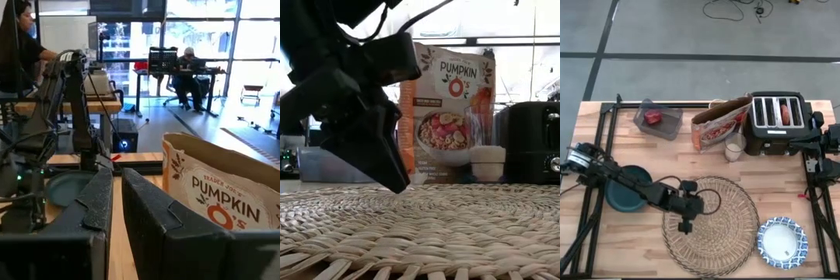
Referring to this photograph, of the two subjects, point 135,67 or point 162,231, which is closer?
point 162,231

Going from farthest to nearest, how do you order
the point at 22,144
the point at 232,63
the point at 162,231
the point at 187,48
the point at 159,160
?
1. the point at 232,63
2. the point at 187,48
3. the point at 159,160
4. the point at 22,144
5. the point at 162,231

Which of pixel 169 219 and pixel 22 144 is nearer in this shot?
pixel 169 219

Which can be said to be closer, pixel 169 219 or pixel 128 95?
pixel 169 219

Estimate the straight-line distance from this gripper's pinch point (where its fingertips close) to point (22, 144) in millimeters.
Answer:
413

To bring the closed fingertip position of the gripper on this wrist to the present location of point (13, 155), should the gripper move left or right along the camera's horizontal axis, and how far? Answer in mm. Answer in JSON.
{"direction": "left", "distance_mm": 210}

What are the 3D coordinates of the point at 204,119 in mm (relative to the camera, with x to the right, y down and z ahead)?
(928, -301, 3902)

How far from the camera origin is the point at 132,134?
234.9cm

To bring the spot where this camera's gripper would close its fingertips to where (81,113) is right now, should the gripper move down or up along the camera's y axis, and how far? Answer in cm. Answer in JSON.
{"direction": "up", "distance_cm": 9.2}

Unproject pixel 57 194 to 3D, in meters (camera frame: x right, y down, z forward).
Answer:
(-0.237, 0.159, 0.704)

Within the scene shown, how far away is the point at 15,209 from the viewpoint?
42.3cm

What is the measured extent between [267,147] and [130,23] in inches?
100.08

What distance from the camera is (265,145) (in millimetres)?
3082

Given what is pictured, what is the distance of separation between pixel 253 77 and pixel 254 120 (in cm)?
104.8

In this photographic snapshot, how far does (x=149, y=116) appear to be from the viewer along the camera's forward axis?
3.954 m

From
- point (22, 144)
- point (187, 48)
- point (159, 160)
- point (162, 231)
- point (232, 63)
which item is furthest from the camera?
point (232, 63)

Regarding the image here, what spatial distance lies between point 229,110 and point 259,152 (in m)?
1.582

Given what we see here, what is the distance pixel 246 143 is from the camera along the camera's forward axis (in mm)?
3077

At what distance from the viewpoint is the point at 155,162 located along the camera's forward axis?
942 mm

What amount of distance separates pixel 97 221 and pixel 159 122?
363.3cm

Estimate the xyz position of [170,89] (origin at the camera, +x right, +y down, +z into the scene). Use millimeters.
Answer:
(462, -786, 4096)

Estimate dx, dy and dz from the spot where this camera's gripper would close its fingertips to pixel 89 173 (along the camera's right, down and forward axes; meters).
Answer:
(-0.151, 0.085, 0.672)

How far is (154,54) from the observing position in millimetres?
3609

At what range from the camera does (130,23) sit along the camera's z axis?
386.1cm

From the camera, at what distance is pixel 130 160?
36.84 inches

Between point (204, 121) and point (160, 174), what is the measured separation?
3.079 metres

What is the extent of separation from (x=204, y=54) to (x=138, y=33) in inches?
44.52
